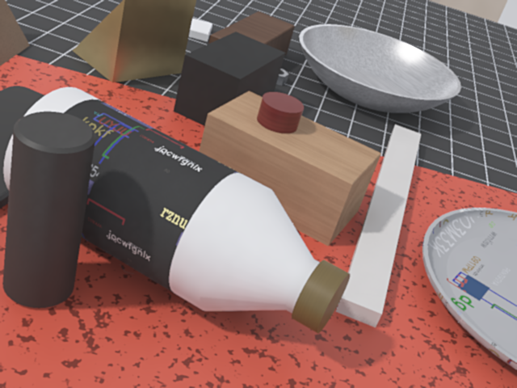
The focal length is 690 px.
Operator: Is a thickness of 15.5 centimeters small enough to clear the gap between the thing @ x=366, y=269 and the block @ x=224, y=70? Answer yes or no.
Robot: no
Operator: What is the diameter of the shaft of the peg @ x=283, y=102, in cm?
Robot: 2.5 centimeters
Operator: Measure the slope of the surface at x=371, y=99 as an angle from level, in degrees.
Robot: 48 deg
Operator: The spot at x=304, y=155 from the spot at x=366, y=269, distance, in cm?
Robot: 7.2 centimeters
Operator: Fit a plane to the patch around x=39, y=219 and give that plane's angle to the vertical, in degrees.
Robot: 0 deg
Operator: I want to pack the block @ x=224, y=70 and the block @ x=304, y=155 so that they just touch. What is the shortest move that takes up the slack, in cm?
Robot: 1.6 centimeters
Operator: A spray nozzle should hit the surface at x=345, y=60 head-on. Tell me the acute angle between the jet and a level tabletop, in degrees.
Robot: 57 deg
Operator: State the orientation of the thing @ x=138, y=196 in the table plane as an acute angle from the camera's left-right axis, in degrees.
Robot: 29 deg
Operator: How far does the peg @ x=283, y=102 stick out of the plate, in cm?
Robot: 1.4 centimeters
